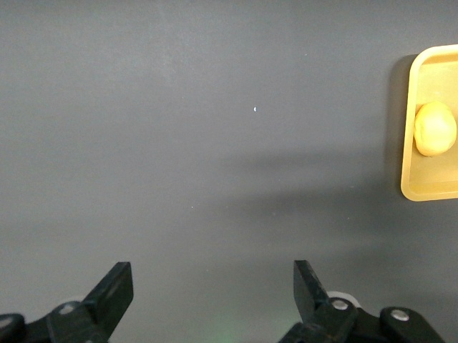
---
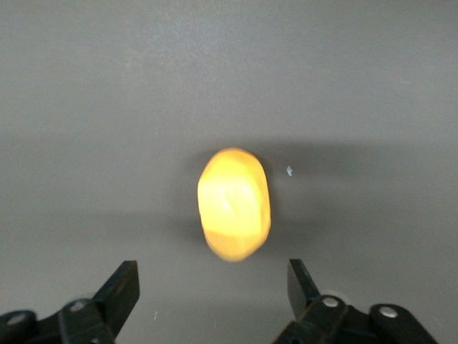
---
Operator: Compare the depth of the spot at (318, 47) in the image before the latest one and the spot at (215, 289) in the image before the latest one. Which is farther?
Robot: The spot at (215, 289) in the image before the latest one.
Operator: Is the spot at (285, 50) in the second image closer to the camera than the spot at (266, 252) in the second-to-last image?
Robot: Yep.
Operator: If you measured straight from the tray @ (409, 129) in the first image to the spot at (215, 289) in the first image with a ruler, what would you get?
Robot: 485 mm.
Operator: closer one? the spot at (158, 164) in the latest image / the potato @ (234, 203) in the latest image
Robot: The potato @ (234, 203) in the latest image.
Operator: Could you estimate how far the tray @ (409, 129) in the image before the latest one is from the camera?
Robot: 470 mm.
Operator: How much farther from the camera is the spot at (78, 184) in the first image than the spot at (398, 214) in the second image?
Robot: 267 mm.
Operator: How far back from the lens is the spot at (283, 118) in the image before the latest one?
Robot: 494 mm.
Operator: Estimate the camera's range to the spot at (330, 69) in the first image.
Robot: 471 mm.
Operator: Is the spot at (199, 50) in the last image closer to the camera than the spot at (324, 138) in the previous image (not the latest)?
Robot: Yep.
